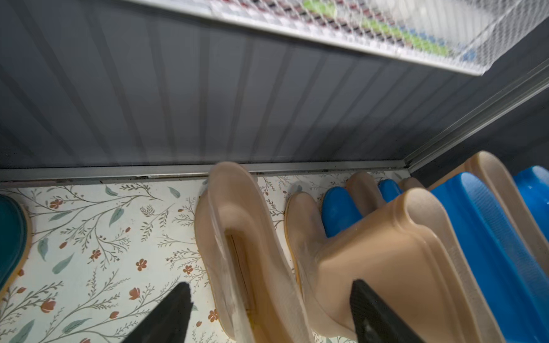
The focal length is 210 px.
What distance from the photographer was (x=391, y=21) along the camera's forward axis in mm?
169

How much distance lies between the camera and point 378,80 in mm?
374

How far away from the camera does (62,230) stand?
1.062 ft

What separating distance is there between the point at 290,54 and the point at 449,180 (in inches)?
10.09

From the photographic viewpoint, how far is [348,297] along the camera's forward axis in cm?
27.4

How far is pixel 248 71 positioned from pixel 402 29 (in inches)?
7.71

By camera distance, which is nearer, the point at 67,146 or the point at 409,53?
the point at 409,53

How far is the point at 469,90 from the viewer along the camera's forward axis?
455 millimetres

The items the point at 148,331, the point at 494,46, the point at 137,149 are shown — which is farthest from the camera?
the point at 137,149

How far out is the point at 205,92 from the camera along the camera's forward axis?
31.6cm

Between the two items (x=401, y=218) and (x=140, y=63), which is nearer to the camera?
(x=401, y=218)

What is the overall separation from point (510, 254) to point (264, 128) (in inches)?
14.69

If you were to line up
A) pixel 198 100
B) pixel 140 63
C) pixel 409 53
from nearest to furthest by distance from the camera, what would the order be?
pixel 409 53, pixel 140 63, pixel 198 100

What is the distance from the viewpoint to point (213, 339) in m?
0.321

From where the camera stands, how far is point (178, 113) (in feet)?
1.115

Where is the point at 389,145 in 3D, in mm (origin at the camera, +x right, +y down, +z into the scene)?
(323, -69, 597)

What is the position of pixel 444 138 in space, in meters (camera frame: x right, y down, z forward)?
(0.481, -0.087, 0.601)

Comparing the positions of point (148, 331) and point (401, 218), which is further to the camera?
point (401, 218)

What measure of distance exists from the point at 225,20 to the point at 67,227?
40.8cm

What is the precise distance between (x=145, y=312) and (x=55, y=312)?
0.376 ft

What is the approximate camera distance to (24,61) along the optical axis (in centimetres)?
22.9

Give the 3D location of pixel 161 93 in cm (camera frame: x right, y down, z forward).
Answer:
(-16.7, -10.7, 30.2)

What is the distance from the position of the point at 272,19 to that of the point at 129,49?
214 mm
